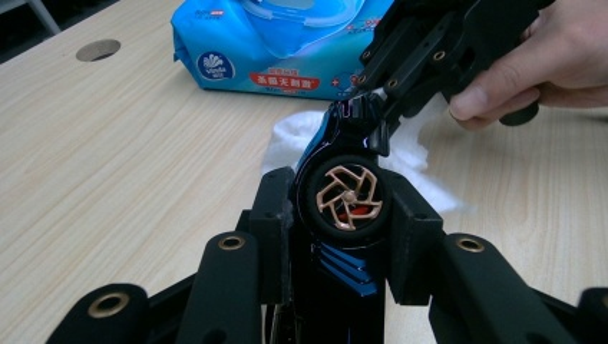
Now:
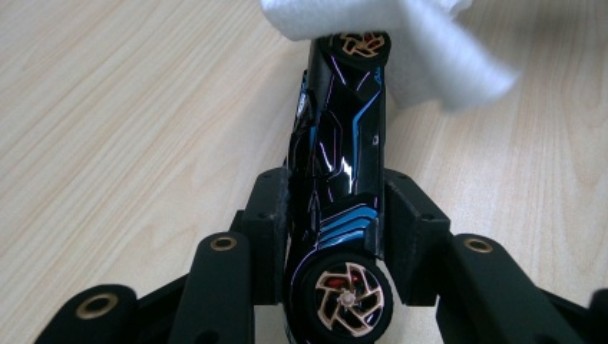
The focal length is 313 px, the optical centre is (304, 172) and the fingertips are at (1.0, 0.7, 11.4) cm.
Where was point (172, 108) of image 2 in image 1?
[159, 215]
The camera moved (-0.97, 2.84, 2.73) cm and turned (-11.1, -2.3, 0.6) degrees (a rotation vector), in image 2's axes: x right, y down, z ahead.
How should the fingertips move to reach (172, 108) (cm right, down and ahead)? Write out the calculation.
Same point in image 1: (159, 215)
Lens distortion: small
With the camera's turn undone = (159, 215) rotated by (11.1, 2.3, -0.6) degrees = (175, 155)
Shift in y = 155 - 108 = 47 px
Pixels from centre = 155 - 172 = -17 px
Depth = (focal length * move down - pixels from centre * move ahead) / shift = (313 * 2.84 - (-17) * 2.73) / 47 = (888.92 - (-46.41)) / 47 = 935.33 / 47 = 19.9 cm
Right of the camera = (x - centre x) * depth / focal length = (172 - 304) * 19.9 / 313 = -8.4 cm
Down from the camera = (y - centre y) * depth / focal length = (108 - 172) * 19.9 / 313 = -4.1 cm
Offset = (right, down, depth) - fingertips = (-8.4, -4.1, 19.9) - (1.0, 0.7, 11.4) = (-9.4, -4.8, 8.5) cm
Between the fingers? no
